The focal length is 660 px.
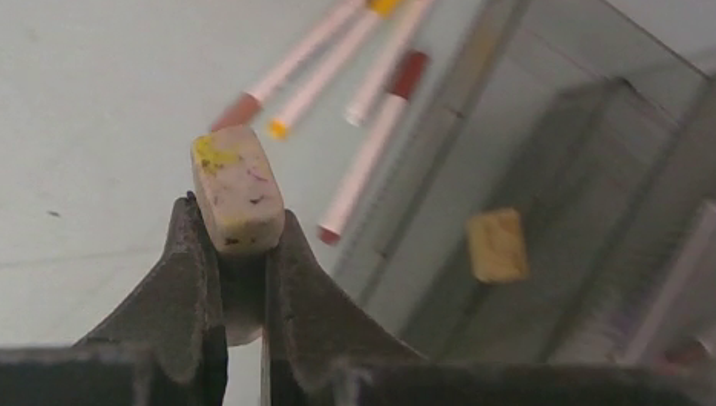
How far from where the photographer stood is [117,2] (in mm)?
335

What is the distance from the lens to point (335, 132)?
378 millimetres

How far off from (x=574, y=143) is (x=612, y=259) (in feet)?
0.280

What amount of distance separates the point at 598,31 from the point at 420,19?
96 mm

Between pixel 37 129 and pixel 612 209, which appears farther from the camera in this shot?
pixel 612 209

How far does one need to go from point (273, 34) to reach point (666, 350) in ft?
0.786

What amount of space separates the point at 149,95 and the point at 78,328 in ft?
0.420

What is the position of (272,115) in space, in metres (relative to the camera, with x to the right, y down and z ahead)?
(-0.048, -0.049, 0.364)

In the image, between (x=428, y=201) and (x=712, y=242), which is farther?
(x=428, y=201)

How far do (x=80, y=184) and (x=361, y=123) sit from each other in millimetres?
159

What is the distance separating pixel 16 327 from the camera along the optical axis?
32.1 cm

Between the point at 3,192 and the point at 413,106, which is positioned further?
the point at 413,106

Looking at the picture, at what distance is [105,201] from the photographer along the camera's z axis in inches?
13.20

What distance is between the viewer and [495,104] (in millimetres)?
411

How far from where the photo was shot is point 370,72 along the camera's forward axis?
0.378 metres

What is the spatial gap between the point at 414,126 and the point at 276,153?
0.084m

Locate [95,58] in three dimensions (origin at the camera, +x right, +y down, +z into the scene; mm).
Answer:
(-140, -77, 332)

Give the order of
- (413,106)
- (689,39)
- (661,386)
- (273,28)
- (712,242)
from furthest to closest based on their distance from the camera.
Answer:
(689,39), (413,106), (273,28), (712,242), (661,386)

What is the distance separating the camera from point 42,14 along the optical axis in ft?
1.056

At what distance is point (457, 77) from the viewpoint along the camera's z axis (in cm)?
31.1

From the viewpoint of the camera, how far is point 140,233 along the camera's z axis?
0.342m

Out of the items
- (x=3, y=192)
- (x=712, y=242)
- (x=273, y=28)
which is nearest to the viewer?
(x=712, y=242)

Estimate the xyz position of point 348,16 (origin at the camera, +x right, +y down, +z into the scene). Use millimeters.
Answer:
(-6, -106, 370)
